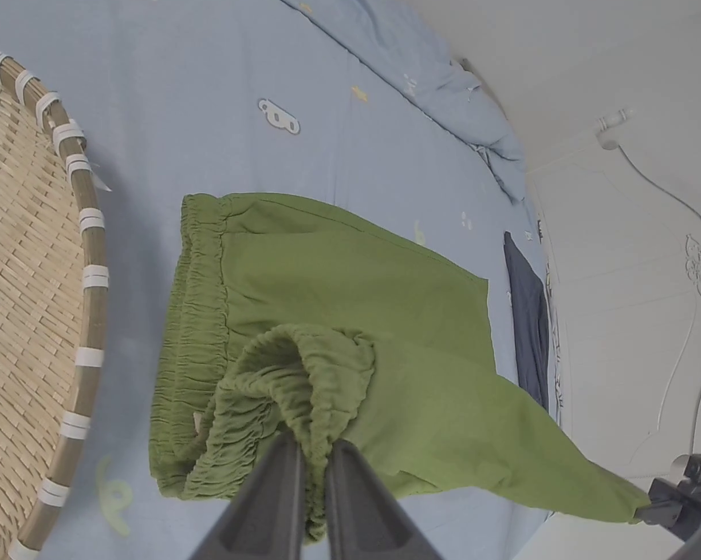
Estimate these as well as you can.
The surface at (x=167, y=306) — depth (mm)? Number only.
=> 167
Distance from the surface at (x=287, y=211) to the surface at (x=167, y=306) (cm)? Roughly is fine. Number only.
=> 12
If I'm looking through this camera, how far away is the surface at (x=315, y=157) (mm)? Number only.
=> 303
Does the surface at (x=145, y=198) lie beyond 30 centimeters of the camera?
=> No
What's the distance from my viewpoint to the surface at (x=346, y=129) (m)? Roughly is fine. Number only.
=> 0.36
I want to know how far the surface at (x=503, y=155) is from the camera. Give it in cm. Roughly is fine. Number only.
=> 81
